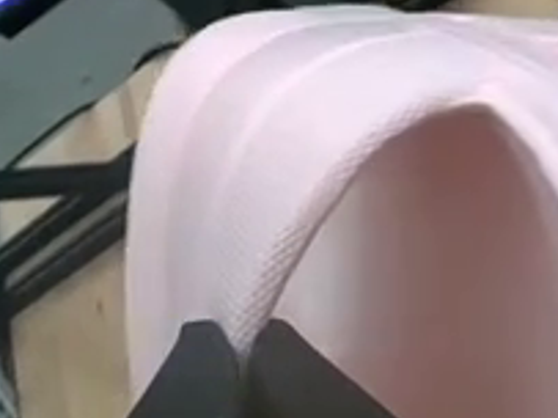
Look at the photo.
From where the picture was taken, the spot at column 435, row 1 is about 71.9 cm away.
The spot at column 105, row 111 sits deeper in the scene than the spot at column 39, row 372, by 12.3 cm.
Of the two, the spot at column 31, row 114 and the spot at column 289, row 361, the one nearest the camera is the spot at column 289, row 361.
The image puts the spot at column 81, row 314 at a depth of 78.9 cm.
The spot at column 9, row 325 appears at a camera distance of 83.9 cm.
A string stretched from the spot at column 81, row 314 to the spot at column 435, row 1 would measure 40.3 cm.
